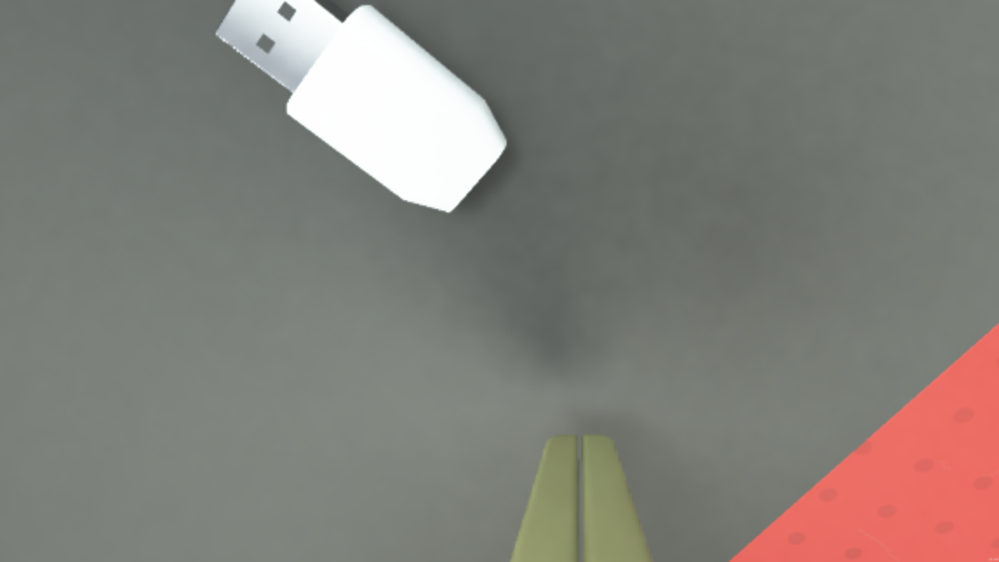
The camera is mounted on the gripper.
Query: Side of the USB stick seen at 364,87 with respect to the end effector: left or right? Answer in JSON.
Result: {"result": "left"}
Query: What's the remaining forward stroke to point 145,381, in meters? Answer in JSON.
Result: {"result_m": 0.013}
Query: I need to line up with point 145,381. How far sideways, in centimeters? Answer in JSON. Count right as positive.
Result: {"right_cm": -7.7}
